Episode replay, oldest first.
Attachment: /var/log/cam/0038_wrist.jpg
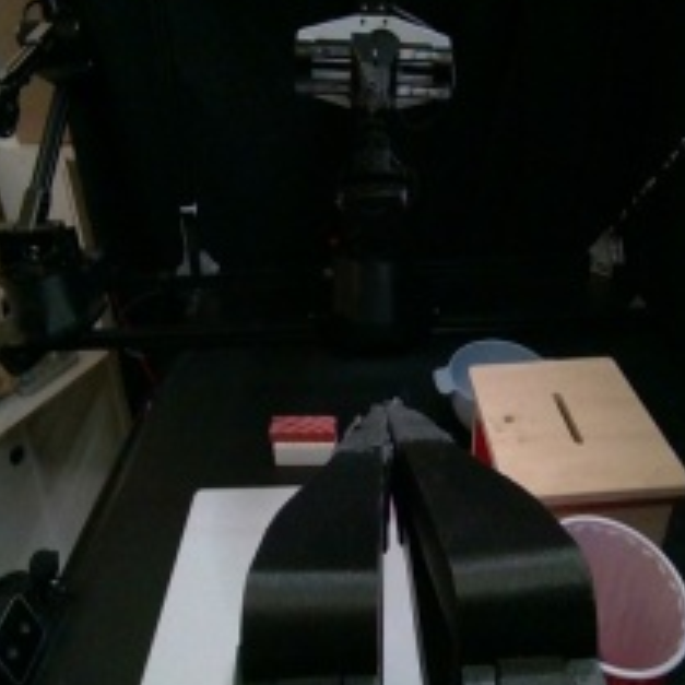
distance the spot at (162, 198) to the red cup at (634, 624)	869 millimetres.
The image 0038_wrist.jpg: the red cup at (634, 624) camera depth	361 millimetres.
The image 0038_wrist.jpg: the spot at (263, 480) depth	564 millimetres.
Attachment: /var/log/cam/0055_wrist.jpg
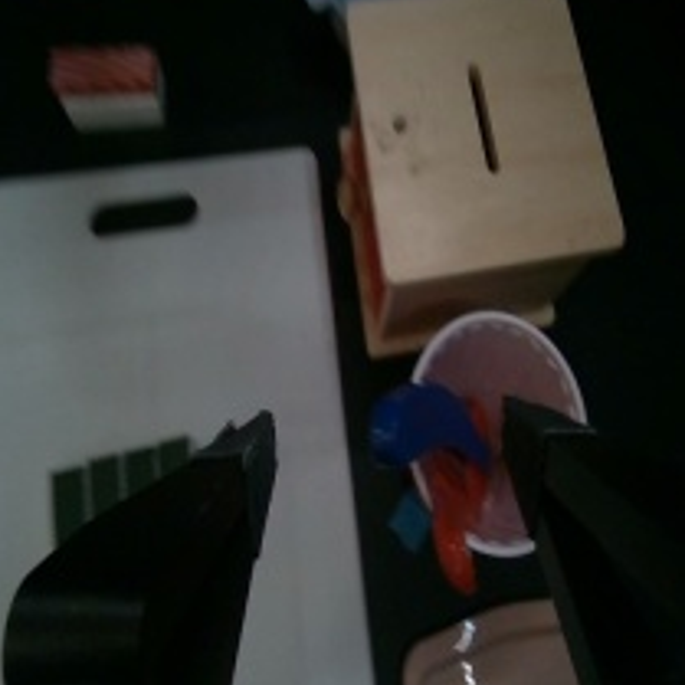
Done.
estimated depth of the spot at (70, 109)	426 millimetres.
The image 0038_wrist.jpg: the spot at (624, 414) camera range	472 millimetres.
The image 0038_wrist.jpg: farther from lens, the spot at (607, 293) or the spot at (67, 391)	The spot at (67, 391).
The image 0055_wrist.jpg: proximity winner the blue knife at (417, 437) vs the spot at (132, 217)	The blue knife at (417, 437).
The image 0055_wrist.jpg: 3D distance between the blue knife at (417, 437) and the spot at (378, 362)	146 millimetres.
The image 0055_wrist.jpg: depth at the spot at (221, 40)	468 millimetres.
